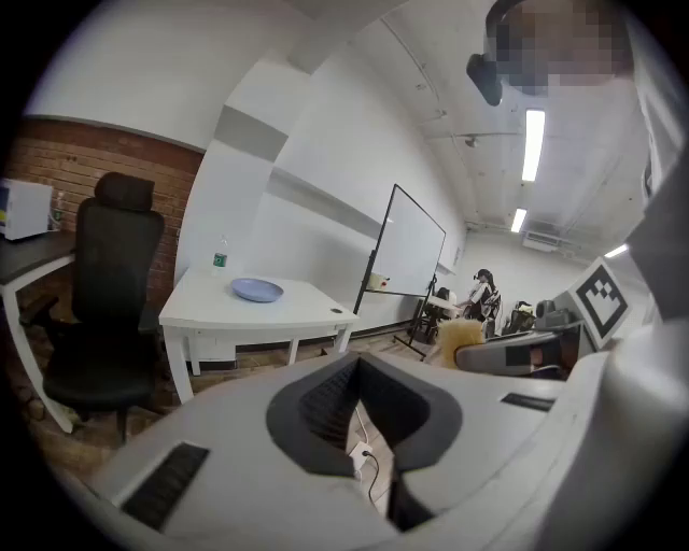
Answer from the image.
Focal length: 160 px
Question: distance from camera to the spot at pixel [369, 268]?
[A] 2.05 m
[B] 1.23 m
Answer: B

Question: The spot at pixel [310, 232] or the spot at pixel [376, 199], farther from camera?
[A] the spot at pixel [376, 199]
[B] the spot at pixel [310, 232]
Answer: A

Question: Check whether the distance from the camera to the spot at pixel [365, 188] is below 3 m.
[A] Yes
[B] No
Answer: A

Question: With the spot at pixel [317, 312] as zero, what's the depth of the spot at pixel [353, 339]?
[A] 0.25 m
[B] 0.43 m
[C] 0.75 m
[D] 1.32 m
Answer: D

